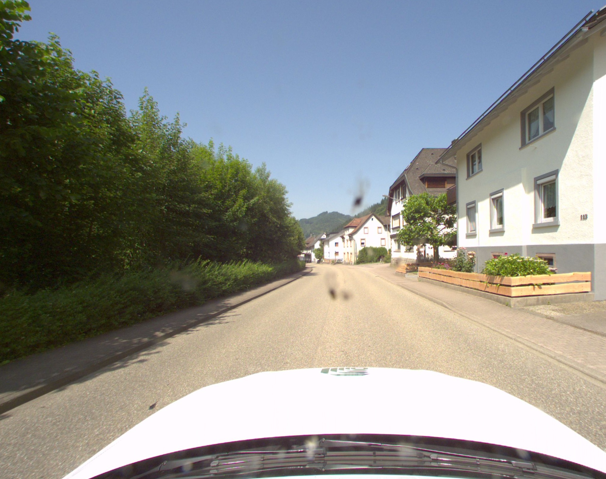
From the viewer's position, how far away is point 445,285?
40.6 ft

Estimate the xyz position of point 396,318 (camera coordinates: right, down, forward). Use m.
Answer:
(2.44, 2.01, 7.12)

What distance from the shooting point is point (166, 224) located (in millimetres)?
16835

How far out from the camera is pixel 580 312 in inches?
239

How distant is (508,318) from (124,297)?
913 cm

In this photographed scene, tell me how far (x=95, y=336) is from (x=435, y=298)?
9593mm

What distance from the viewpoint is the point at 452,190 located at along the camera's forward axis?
1725 cm

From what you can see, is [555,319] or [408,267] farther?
[408,267]

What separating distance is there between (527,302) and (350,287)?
874 cm

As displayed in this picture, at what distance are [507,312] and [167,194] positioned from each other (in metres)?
15.6

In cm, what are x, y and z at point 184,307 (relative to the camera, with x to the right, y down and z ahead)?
(-389, 228, 1026)

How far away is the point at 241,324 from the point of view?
25.1 ft

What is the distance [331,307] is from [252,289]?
842cm

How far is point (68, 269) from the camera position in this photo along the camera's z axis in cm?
905

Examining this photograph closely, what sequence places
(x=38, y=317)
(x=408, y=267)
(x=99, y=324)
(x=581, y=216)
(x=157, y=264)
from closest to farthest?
1. (x=38, y=317)
2. (x=99, y=324)
3. (x=581, y=216)
4. (x=157, y=264)
5. (x=408, y=267)

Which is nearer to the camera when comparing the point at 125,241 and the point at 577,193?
the point at 577,193

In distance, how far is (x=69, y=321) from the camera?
20.3ft

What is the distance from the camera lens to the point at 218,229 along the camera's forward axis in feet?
66.7

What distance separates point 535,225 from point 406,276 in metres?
11.2

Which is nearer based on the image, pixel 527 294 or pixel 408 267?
pixel 527 294

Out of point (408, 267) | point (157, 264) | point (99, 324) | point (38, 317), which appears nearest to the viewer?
point (38, 317)

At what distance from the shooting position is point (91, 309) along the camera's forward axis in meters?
6.72

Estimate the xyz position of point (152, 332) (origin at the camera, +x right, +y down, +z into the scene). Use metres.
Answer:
(-3.35, 2.11, 6.98)
